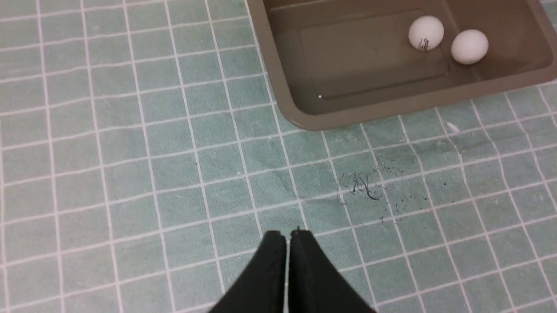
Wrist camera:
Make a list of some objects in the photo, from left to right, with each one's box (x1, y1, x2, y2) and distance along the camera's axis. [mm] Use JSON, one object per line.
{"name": "brown plastic tray", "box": [247, 0, 557, 130], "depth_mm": 477}
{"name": "white ball", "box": [408, 16, 444, 51], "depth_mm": 471}
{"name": "white ball", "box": [451, 30, 489, 65], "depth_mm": 464}

